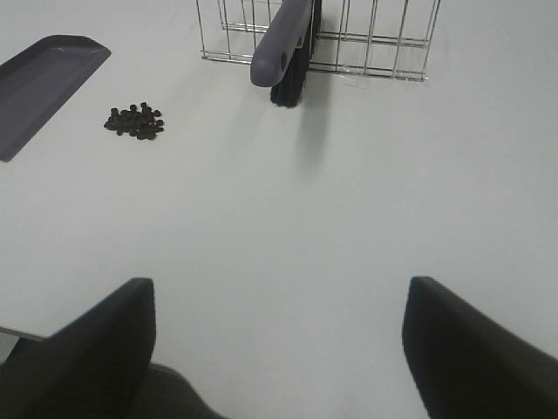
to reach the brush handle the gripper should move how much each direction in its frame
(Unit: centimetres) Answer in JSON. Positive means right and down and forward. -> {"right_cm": 1.2, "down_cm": -6.6, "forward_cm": 30.3}
